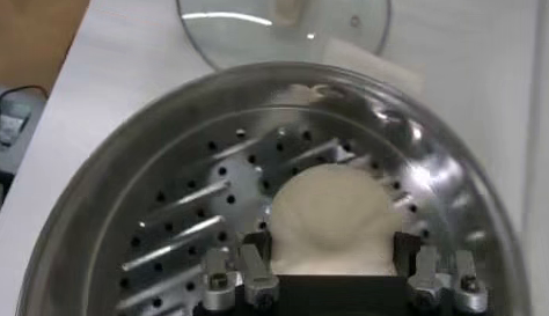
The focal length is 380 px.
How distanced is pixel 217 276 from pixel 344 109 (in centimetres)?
17.9

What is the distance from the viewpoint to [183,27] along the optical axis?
0.473 metres

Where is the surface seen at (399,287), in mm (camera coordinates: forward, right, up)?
(151, 51, -53)

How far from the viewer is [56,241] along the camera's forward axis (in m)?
0.235

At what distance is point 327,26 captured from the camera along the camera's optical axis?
1.574 ft

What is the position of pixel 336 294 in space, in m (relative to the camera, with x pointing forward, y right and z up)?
(0.149, 0.025, -0.054)

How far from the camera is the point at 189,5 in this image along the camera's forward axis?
0.476 meters

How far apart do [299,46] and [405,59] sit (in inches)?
5.55

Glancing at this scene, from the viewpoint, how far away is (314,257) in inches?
8.39

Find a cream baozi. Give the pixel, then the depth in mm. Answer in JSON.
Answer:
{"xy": [330, 219], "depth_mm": 217}

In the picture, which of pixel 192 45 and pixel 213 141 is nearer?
pixel 213 141

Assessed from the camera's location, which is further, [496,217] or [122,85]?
[122,85]

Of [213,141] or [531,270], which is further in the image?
[531,270]

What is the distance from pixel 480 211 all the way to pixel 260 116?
0.175m

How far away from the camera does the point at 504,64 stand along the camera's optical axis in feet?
1.597

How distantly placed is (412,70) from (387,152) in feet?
0.785

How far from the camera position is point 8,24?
109.3 cm

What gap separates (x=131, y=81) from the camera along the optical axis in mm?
458
